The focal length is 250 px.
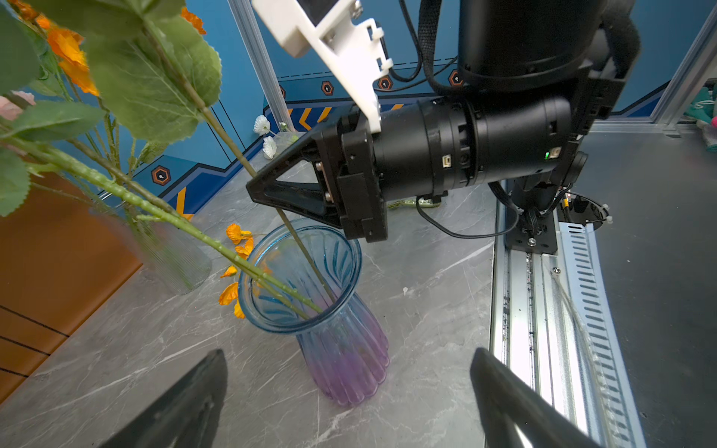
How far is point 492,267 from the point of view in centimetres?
40.2

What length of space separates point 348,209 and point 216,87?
103 mm

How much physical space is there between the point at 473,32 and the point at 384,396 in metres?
0.353

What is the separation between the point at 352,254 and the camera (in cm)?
20.0

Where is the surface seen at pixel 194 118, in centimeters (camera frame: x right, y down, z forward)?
(-9.1, -5.5, 14.7)

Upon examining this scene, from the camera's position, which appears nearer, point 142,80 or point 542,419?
point 542,419

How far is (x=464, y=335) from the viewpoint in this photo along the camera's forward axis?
1.128 ft

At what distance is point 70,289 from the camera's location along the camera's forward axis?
0.506 meters

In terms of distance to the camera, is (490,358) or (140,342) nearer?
(490,358)

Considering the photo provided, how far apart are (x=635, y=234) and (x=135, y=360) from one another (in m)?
0.825

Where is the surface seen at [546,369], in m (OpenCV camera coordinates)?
(0.238, 0.169, 0.303)

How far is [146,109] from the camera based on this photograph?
0.139 metres

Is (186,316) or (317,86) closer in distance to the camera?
(186,316)

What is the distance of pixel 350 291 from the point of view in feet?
0.600

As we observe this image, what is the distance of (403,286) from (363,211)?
0.292 m

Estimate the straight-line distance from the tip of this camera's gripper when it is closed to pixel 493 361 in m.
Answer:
0.051

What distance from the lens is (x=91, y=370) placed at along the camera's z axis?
428 mm

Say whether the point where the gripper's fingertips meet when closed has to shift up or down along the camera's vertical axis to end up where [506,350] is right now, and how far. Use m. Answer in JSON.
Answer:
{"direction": "down", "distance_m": 0.108}

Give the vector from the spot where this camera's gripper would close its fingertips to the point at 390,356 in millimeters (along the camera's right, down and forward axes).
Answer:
(57, 125, 250)

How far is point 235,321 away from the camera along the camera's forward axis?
432mm

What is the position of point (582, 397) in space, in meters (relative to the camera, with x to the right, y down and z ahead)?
(0.260, 0.185, 0.279)

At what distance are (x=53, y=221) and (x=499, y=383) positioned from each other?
0.723 metres

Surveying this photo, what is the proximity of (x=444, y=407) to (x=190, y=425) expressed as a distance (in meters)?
0.314

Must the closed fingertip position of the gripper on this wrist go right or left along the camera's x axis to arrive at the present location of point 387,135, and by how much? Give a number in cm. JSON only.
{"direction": "right", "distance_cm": 2.4}

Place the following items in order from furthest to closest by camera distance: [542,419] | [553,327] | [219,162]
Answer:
[219,162] → [553,327] → [542,419]

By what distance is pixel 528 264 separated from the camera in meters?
0.393

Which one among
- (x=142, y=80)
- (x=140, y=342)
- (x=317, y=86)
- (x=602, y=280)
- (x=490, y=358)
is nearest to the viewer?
(x=490, y=358)
